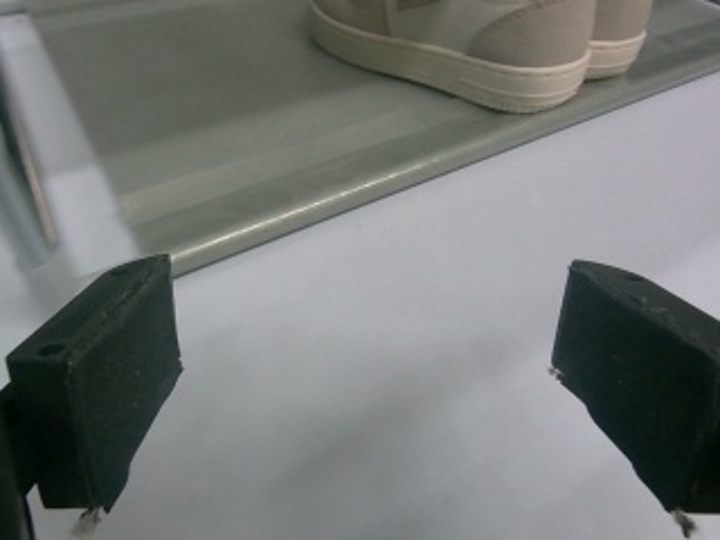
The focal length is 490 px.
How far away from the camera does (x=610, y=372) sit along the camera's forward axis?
8.7 cm

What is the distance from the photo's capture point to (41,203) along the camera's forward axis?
180 millimetres

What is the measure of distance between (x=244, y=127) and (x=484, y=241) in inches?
4.76

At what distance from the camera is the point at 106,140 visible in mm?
211

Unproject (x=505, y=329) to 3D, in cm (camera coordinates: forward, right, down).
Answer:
(16.3, 4.7, 1.9)

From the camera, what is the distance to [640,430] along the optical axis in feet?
0.26

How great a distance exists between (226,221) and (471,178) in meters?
0.11

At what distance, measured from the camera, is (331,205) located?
19.2 cm

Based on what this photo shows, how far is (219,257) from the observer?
0.17 metres

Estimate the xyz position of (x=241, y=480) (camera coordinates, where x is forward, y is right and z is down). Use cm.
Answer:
(12.3, -3.0, 5.4)

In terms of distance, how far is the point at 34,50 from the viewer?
0.858ft

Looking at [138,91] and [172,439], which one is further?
[138,91]

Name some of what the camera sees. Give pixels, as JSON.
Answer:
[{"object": "steel leg", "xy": [14, 169]}]

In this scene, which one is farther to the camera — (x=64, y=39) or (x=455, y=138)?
(x=64, y=39)

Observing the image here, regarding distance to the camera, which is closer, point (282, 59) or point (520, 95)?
point (520, 95)

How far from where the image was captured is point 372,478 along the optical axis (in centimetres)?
12.7

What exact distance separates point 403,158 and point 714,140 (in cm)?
16.1

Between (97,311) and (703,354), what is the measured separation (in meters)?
0.09
